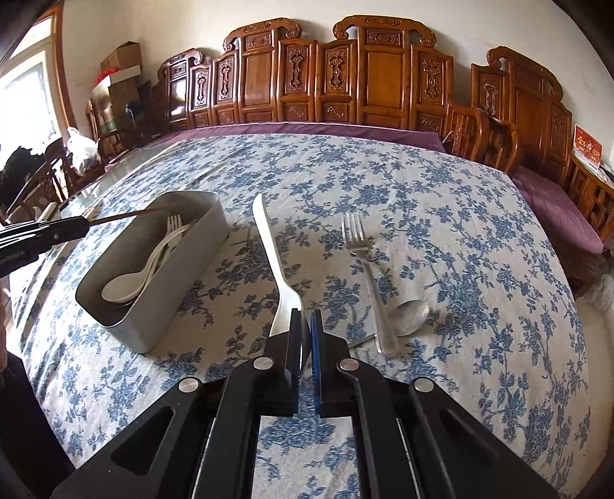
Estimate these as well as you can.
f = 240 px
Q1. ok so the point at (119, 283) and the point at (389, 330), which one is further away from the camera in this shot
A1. The point at (119, 283).

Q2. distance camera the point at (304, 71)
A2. 101.9 centimeters.

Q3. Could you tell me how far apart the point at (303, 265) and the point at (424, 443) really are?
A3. 22.0 centimeters.

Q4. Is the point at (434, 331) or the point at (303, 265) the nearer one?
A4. The point at (434, 331).

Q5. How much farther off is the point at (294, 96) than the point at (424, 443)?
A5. 106.3 centimeters.

